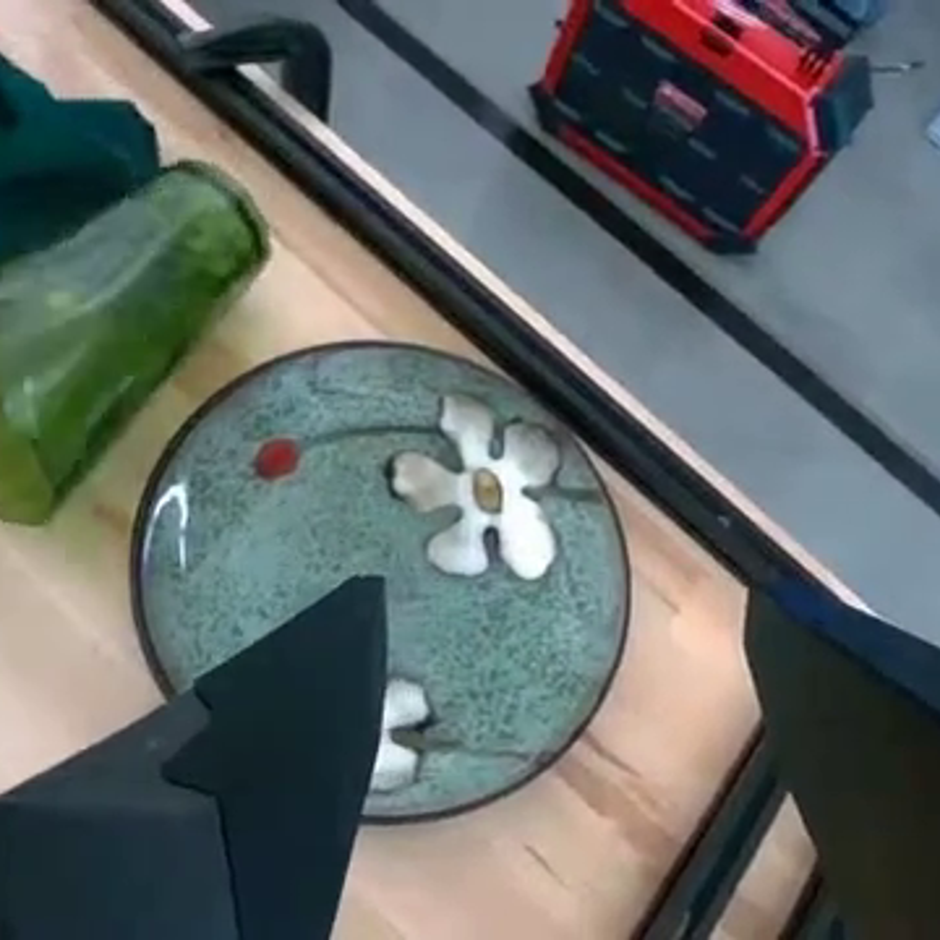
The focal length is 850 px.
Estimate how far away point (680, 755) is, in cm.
39.3
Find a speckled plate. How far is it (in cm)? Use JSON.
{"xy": [275, 518], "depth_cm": 37.1}
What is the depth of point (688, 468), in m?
0.440
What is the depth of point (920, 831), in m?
0.072
